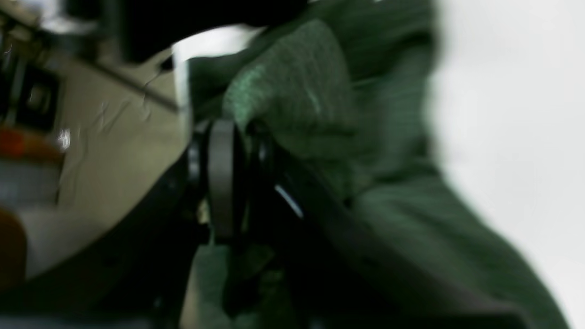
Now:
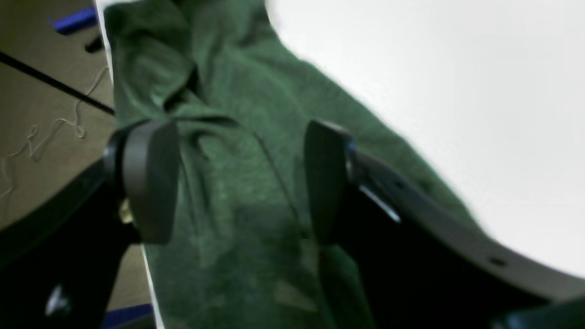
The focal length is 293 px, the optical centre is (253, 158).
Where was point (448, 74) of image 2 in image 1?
out of view
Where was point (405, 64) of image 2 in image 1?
out of view
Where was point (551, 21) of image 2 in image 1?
out of view
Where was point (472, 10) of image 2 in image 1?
out of view
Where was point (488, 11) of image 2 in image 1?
out of view
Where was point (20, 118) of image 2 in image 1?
[94, 92]
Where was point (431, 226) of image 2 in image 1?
on the gripper
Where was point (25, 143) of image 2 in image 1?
[97, 117]
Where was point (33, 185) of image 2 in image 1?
[101, 158]
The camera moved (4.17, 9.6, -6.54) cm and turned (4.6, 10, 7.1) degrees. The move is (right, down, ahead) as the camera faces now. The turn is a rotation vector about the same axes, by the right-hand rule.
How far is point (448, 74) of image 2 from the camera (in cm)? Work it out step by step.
Same point in image 1: out of view, so can't triangulate
Depth by eye ≈ 16.4 cm
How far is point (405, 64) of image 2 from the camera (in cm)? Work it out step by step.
Same point in image 1: out of view, so can't triangulate
Depth by eye ≈ 17.4 cm
